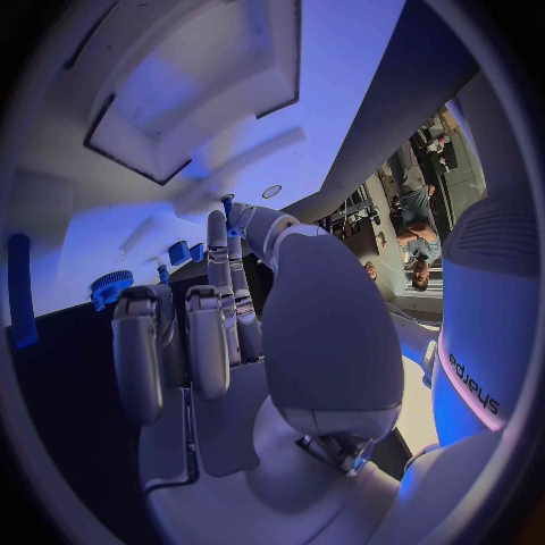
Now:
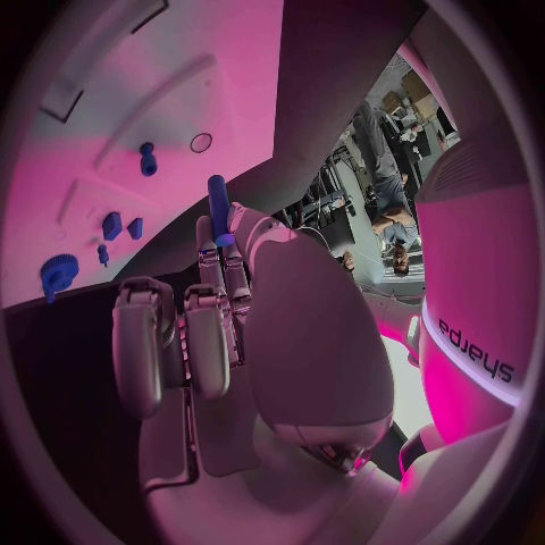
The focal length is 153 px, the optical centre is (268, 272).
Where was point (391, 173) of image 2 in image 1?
[418, 186]
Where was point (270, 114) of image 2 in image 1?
[328, 165]
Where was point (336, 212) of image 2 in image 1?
[362, 222]
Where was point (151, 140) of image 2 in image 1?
[233, 191]
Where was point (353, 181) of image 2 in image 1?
[379, 188]
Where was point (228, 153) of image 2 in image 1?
[287, 194]
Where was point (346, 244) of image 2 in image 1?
[370, 255]
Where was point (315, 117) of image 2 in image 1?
[360, 161]
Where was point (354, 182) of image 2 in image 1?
[380, 189]
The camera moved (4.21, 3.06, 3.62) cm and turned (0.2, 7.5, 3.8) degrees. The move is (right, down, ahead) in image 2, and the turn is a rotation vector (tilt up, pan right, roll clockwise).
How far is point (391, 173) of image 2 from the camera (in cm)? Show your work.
In image 1: (418, 186)
Lens distortion: too large to triangulate
Depth by eye ~ 94.1 cm
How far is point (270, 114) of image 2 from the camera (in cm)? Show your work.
In image 1: (328, 165)
Lens distortion: too large to triangulate
Depth by eye ~ 13.3 cm
